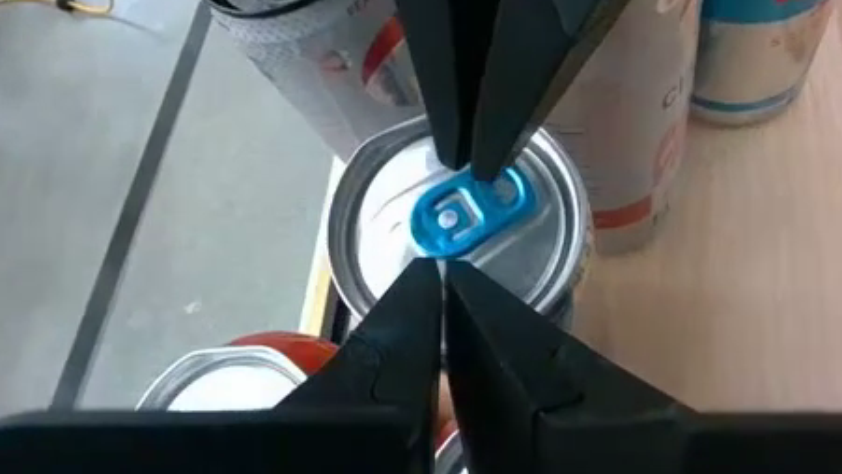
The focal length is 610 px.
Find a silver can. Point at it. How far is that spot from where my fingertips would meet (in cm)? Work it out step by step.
Where the fingertips would meet: at (442, 285), depth: about 11.0 cm
Silver can: at (415, 209), depth: about 11.8 cm
Forward = object depth - fingertip depth = 11.8 - 11.0 = 0.8 cm
Right of the fingertips: about -0.4 cm
Down from the fingertips: about -1.3 cm
Straight-line distance = sqrt(forward^2 + right^2 + down^2) = sqrt(0.8^2 + (-0.4)^2 + (-1.3)^2) = 1.6 cm
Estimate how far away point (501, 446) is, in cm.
7.0
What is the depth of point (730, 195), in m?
0.229
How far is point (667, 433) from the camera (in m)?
0.037
